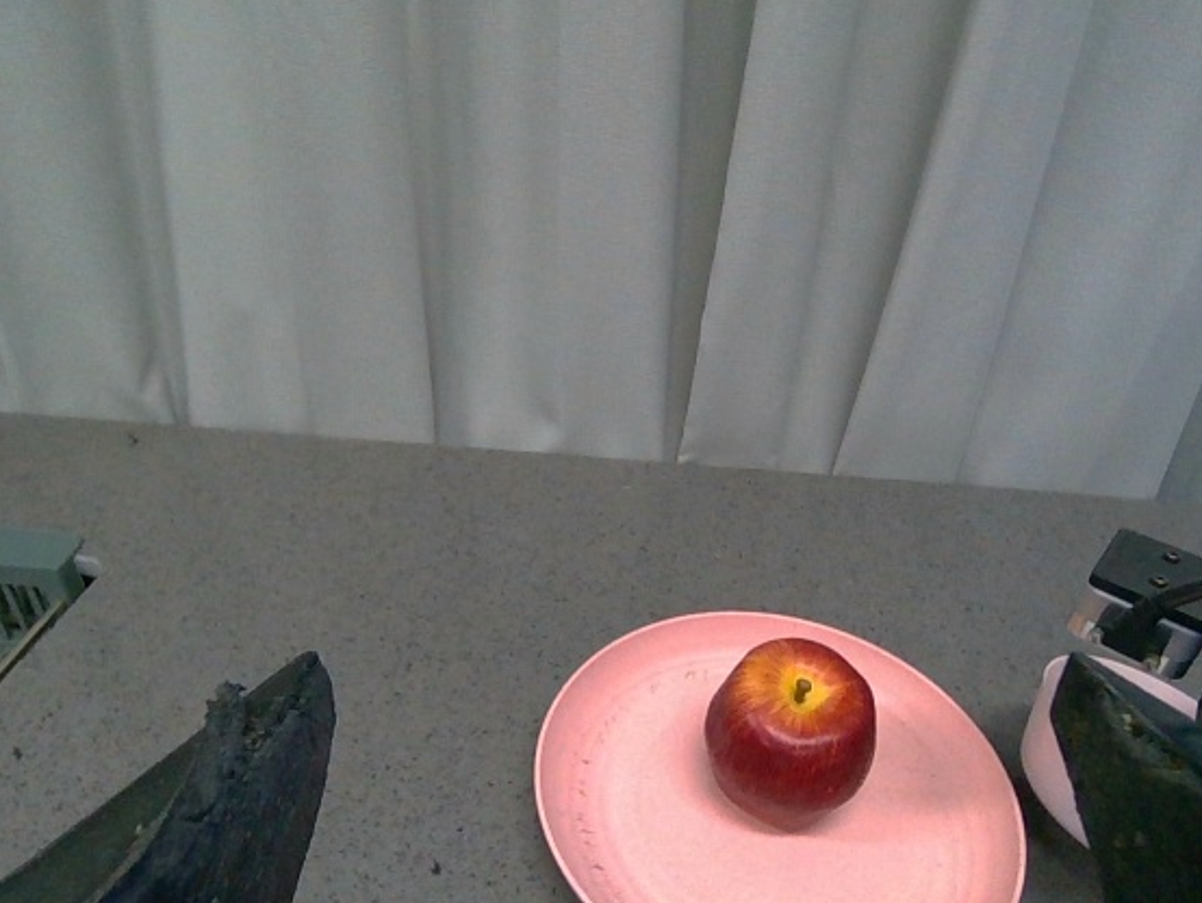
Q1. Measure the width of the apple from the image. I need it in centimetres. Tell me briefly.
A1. 7.5cm wide.

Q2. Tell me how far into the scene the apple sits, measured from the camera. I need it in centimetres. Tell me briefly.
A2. Somewhere near 38.4cm.

